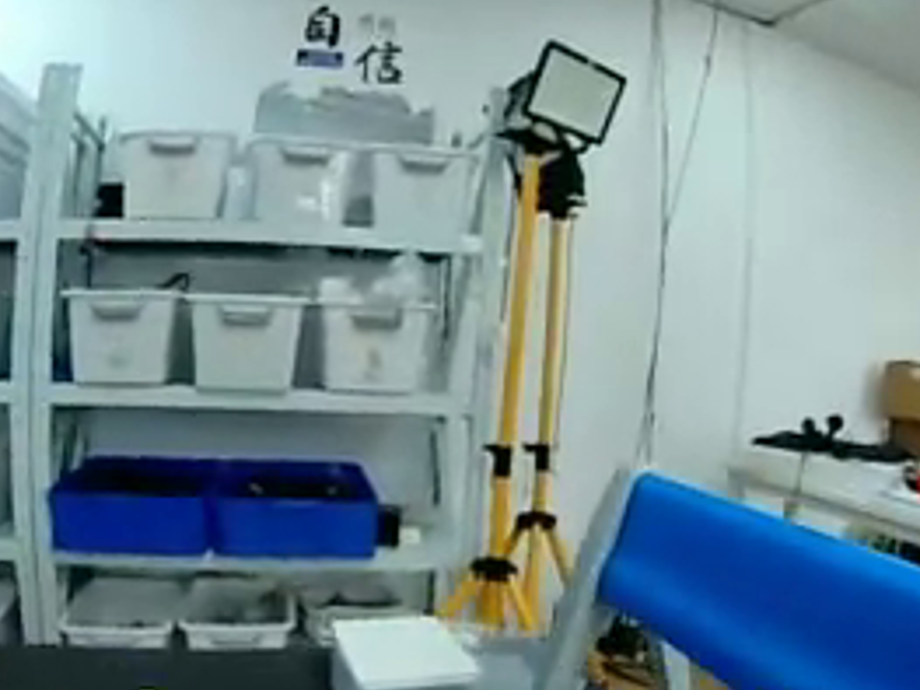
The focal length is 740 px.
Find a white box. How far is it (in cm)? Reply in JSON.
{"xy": [246, 330], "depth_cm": 170.3}
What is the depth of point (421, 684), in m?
0.580
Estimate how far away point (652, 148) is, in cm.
254.4
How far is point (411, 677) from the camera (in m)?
0.580
